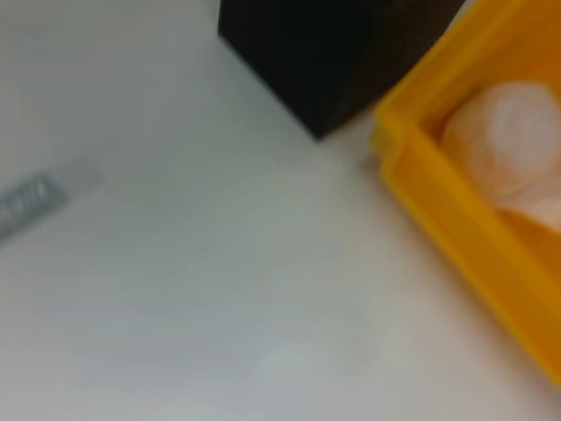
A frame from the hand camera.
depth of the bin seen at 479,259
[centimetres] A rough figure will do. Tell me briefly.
It's 26 cm away.
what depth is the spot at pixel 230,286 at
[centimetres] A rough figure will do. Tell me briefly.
Depth: 28 cm.
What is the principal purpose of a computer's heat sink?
Dissipating heat from components
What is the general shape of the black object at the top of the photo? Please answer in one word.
Rectangular
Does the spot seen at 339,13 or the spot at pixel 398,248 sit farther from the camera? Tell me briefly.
The spot at pixel 398,248 is deeper.
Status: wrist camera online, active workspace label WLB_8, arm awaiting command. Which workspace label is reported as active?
The active workspace label is WLB_8.
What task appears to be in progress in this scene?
Placing items into a container
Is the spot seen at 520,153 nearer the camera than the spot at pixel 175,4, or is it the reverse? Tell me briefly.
It's the spot seen at 520,153.
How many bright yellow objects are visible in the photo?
There is one bright yellow object visible.
